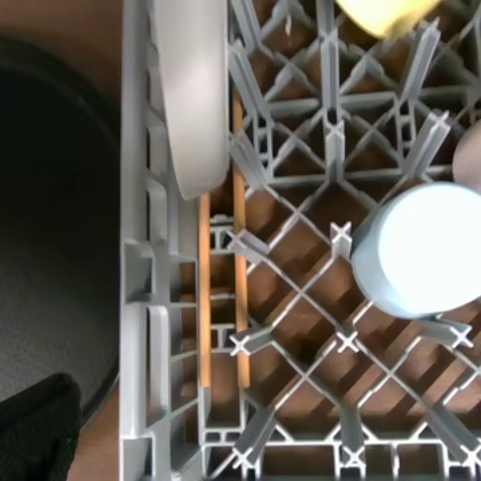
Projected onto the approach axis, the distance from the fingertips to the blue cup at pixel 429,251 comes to 4 inches.
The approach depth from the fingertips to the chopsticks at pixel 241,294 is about 7 inches.
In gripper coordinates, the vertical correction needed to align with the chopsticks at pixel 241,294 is 3 inches down.
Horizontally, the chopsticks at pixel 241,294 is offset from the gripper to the left.
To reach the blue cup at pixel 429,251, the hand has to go right.
